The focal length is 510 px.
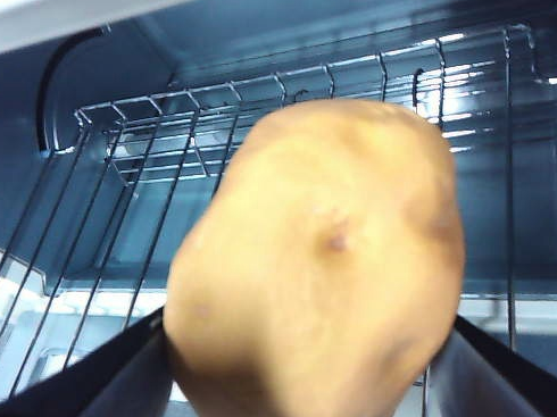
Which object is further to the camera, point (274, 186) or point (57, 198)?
point (57, 198)

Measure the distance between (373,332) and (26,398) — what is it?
5.8 cm

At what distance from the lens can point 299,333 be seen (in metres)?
0.087

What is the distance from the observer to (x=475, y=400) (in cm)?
9.9

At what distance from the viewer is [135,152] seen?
33.2 cm

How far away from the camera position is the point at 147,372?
0.106 meters

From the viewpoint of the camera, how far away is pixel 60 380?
0.091 meters

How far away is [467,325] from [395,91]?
0.669 ft

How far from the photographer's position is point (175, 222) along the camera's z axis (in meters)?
0.298

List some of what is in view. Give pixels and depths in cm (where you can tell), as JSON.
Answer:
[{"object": "tan potato", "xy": [317, 276], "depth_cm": 8.9}, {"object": "wire rack", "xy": [135, 174]}]

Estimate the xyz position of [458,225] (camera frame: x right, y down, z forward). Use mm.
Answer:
(36, 3, 100)

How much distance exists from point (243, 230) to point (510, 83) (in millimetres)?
212

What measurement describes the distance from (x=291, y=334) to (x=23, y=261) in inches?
8.74

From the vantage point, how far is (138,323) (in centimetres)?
11.6

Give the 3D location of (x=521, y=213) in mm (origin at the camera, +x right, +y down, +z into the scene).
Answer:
(112, 2, 232)

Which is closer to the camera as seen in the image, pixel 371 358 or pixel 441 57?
pixel 371 358

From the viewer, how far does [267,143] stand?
101 mm

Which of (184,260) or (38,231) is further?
(38,231)
